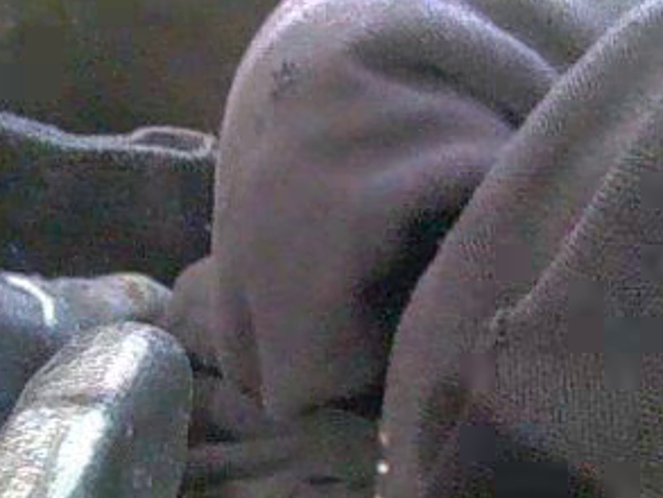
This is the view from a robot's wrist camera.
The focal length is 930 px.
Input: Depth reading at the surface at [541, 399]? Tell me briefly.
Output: Around 11.1 centimetres.
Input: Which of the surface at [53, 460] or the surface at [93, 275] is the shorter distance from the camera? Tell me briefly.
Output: Going with the surface at [53, 460].
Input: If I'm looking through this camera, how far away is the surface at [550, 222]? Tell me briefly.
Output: Depth: 11.9 centimetres.
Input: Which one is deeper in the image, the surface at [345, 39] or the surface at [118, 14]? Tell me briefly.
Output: Looks like the surface at [118, 14].
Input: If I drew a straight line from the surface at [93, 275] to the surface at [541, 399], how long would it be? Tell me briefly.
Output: Looks like 17.4 centimetres.
